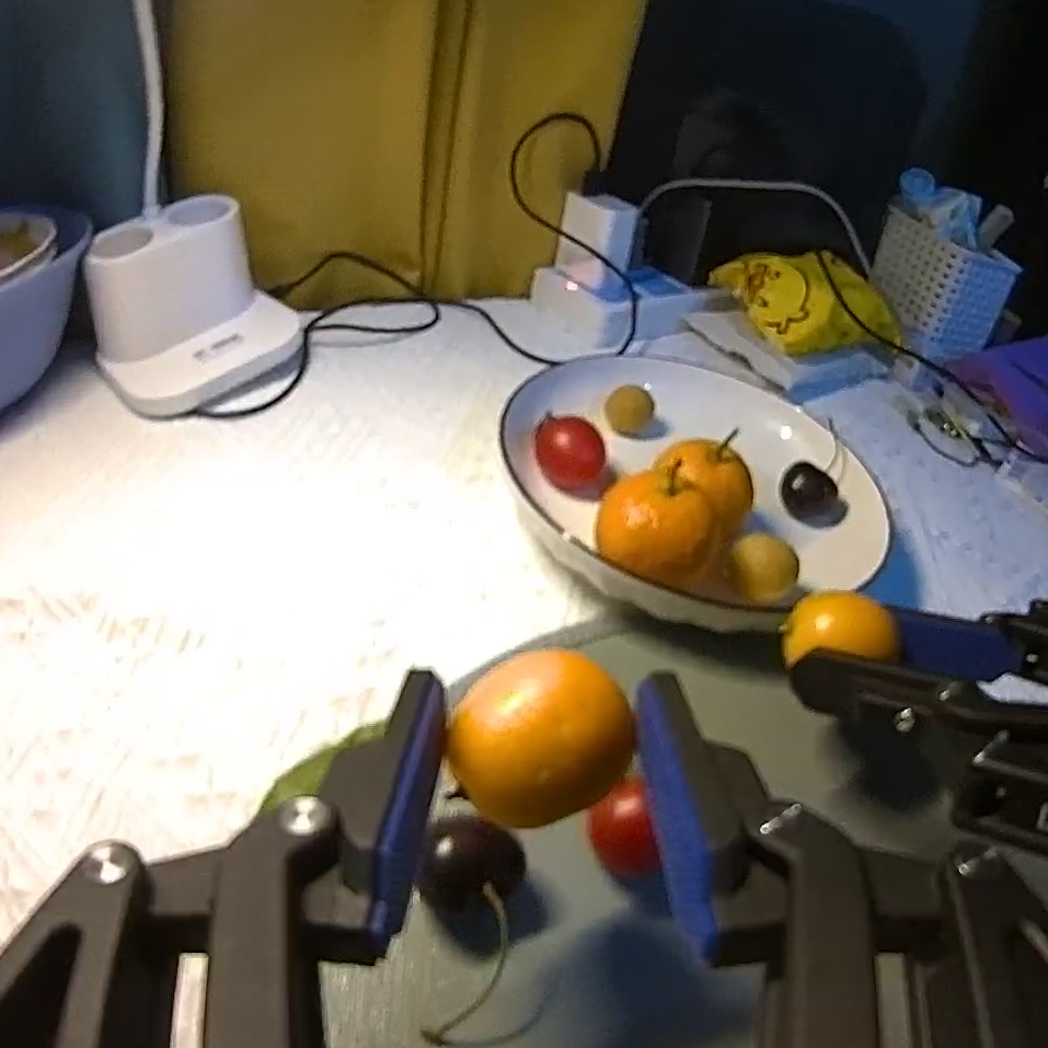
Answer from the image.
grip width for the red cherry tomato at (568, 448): 2.9 cm
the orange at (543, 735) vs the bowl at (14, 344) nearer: the orange
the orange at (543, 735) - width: 3.4 cm
